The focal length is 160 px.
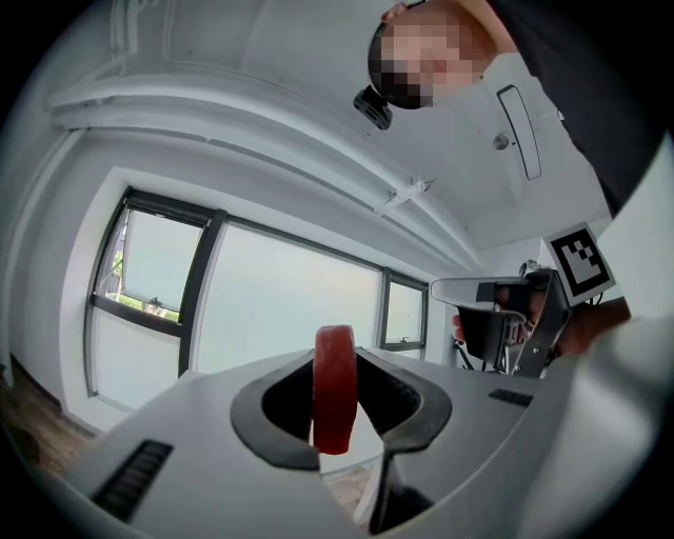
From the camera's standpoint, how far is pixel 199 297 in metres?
0.832

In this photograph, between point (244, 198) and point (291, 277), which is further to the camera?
point (291, 277)

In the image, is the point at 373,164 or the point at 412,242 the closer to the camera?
the point at 373,164

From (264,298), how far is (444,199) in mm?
2901

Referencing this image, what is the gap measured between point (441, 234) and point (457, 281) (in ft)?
4.976

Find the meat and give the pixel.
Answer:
(335,393)

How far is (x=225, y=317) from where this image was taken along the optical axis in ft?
3.130

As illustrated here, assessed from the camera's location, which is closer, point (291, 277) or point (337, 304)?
point (291, 277)

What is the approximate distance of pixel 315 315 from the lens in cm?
129.6

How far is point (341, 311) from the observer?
1429mm

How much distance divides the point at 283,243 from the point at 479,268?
255.1 centimetres

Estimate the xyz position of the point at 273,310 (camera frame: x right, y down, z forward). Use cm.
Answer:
(-48.2, 30.2, 113.4)

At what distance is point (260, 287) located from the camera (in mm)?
1112

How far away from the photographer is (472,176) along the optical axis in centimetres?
164.2

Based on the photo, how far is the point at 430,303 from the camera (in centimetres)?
198.6

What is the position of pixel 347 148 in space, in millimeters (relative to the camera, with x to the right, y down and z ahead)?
(48, -602, 675)

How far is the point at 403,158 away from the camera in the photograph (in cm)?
169.4

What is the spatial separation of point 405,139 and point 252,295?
223.2 cm
